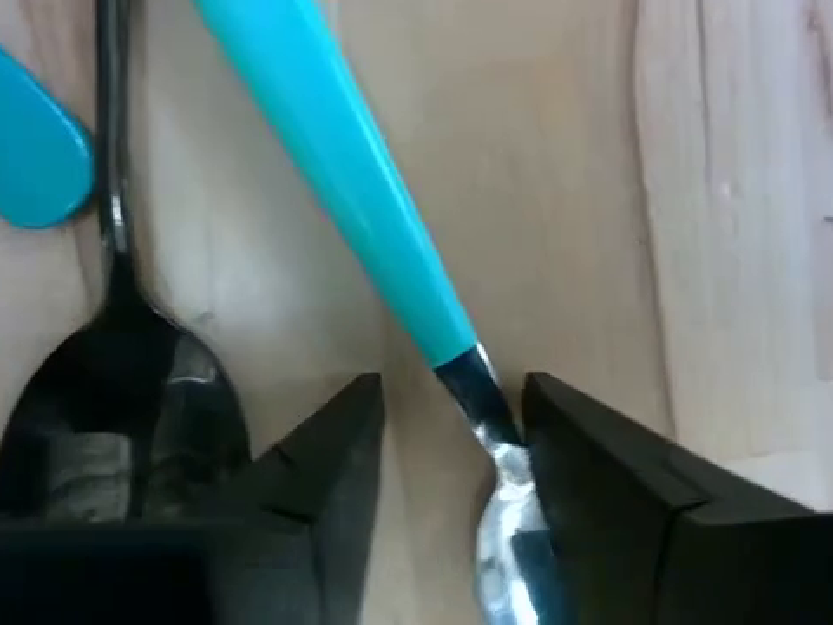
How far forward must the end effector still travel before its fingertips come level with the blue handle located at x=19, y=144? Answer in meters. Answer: 0.006 m
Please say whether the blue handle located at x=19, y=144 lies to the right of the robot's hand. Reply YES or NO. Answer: NO
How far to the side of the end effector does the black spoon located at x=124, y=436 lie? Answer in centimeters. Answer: Left by 6.1 cm
